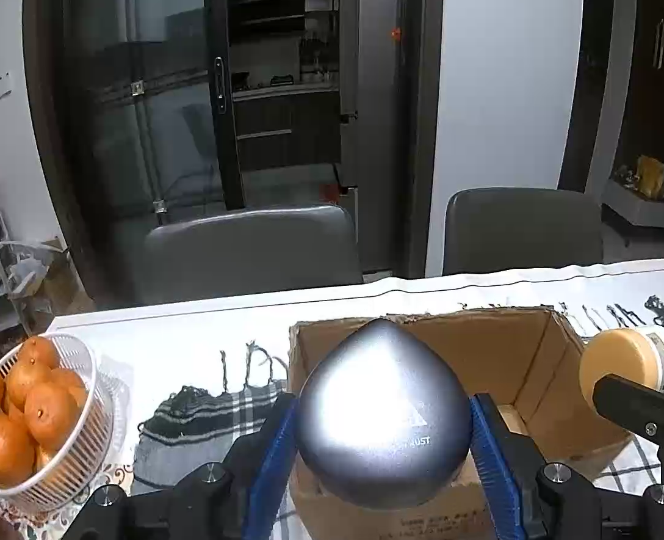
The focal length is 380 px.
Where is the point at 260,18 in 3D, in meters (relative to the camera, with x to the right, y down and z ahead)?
(-0.680, -2.163, 2.667)

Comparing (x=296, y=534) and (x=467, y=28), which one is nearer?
(x=296, y=534)

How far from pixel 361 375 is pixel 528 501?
0.058m

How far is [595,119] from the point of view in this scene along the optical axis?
220.1 centimetres

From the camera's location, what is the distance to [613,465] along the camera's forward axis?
28.0cm

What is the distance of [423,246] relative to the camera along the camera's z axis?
60.25 inches

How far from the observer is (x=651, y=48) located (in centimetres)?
153.6

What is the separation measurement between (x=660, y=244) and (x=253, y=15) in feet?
12.347

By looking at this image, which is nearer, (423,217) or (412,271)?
(423,217)

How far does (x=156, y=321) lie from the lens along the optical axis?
0.554 m

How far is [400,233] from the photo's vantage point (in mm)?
1683

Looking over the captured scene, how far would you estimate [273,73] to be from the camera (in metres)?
3.073

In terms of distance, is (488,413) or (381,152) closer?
(488,413)

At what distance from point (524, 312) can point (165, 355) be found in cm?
45.9

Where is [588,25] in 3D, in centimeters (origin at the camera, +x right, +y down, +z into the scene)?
(188.7, -202.3, 197.2)

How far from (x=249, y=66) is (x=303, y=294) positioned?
124.99 inches

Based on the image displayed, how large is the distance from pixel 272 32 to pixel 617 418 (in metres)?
3.598

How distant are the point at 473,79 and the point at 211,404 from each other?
1.290m

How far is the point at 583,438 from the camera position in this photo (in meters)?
0.235

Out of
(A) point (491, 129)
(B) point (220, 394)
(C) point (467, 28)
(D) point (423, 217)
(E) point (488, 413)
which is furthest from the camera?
(D) point (423, 217)

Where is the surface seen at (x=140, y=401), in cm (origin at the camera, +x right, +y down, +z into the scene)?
(-25.4, 16.0, 41.9)

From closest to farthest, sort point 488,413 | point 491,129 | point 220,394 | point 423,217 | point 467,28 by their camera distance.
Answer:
point 488,413 → point 220,394 → point 467,28 → point 491,129 → point 423,217

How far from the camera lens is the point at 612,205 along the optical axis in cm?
214.8
